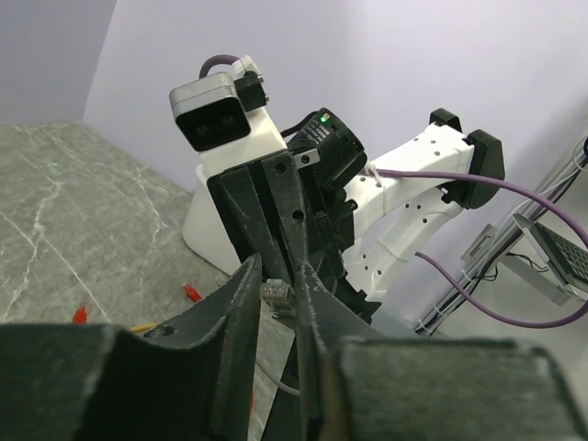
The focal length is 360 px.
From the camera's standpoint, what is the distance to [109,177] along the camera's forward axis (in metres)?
0.749

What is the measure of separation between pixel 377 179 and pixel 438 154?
3.34 inches

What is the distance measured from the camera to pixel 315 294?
103mm

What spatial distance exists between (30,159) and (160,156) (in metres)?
0.286

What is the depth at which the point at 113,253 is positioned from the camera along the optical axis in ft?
1.880

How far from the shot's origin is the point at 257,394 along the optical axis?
49.2 cm

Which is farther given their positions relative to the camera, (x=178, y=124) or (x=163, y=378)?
(x=178, y=124)

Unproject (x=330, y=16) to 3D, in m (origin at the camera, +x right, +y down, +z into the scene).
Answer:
(0.077, -0.421, 0.727)

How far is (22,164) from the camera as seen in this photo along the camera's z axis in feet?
2.093

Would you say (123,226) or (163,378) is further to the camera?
(123,226)

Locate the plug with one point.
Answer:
(277,292)

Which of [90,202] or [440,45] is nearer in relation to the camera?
[90,202]

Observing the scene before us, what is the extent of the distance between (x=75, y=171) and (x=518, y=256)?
3.137 feet

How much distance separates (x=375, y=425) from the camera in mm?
31

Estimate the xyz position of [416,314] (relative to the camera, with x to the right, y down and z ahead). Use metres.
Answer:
(0.312, 0.231, 0.901)

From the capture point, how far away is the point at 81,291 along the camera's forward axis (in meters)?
0.481

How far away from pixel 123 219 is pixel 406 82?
2.038 ft

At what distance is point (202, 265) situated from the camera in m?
0.667
